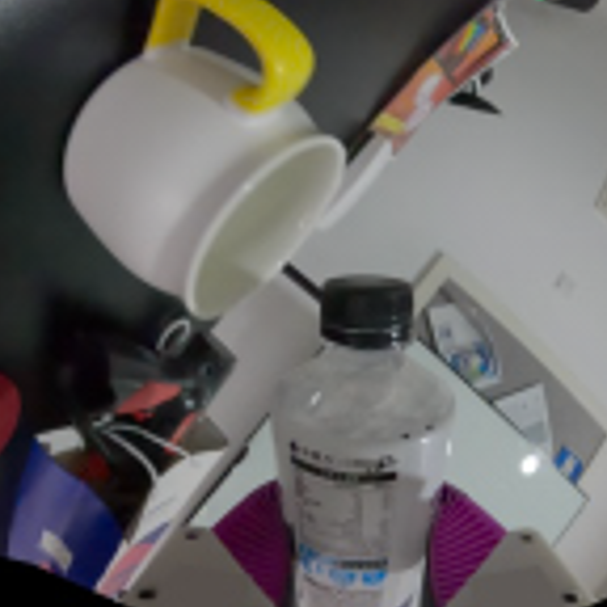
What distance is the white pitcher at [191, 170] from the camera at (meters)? 0.092
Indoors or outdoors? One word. Indoors
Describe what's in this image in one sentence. A gripper with ribbed purple pads holds a clear plastic bottle with a black cap, next to a white cup with a yellow handle, with assorted clutter and a pale wall behind.
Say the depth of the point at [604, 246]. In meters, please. 1.163
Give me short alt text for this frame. Gripper holding a clear bottle near a white cup with a yellow handle.
